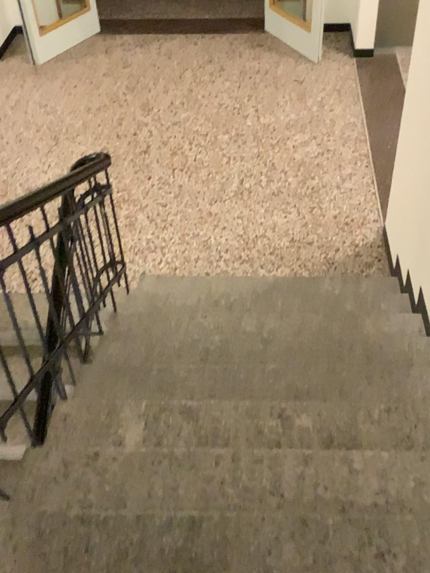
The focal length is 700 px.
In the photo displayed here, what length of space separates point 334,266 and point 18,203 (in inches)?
93.2

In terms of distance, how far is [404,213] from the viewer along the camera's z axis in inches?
160

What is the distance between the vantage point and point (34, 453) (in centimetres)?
244

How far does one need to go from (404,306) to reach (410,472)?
1.55 metres

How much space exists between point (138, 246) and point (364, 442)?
251 cm

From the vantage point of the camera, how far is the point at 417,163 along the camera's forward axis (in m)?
3.63

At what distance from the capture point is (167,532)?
201cm

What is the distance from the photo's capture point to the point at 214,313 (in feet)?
11.8

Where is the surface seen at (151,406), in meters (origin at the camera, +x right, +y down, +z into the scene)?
(-0.24, 0.45, 2.68)

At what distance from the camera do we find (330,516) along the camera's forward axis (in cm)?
206

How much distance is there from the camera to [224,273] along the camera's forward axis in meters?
4.22

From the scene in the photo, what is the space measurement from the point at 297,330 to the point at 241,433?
98 centimetres

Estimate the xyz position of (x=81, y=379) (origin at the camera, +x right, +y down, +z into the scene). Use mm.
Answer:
(-538, 374, 2892)

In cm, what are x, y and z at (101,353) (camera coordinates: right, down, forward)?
(-50, 29, 316)

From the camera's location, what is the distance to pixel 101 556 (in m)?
1.92

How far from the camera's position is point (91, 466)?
7.71 ft
